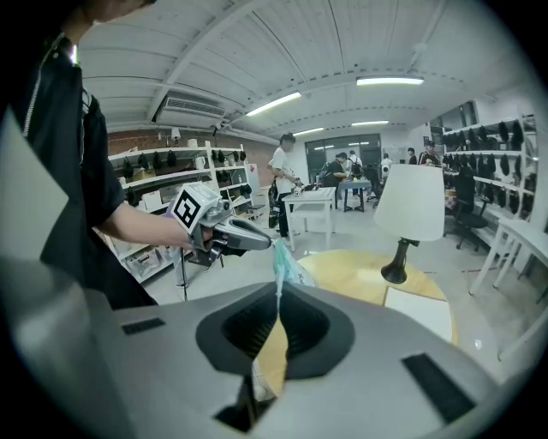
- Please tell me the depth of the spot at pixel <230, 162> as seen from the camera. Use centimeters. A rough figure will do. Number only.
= 284
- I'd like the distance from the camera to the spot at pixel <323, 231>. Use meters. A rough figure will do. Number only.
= 2.32
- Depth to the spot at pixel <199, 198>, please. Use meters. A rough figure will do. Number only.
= 0.20
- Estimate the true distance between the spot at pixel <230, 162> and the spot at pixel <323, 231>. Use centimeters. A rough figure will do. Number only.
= 259
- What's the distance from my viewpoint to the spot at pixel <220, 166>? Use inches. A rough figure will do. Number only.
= 110
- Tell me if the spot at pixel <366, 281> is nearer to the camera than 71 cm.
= Yep.
